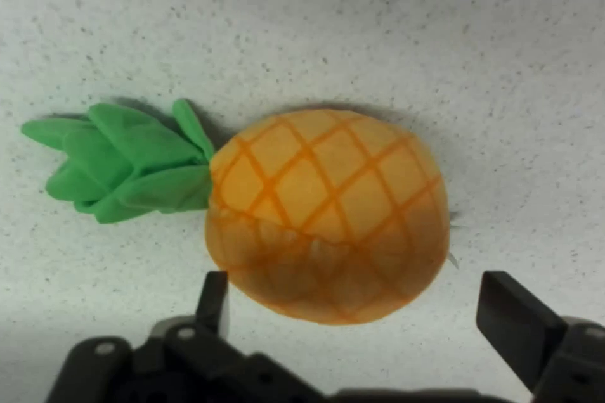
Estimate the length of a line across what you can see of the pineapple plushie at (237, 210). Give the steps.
Physical span ≈ 15.9 cm
Edges: (63, 199), (448, 224)
Span in pixels = √((448 - 63)² + (224 - 199)²) = 386 px
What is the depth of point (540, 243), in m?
0.258
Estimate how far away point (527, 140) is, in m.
0.215
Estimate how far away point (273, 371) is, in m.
0.094
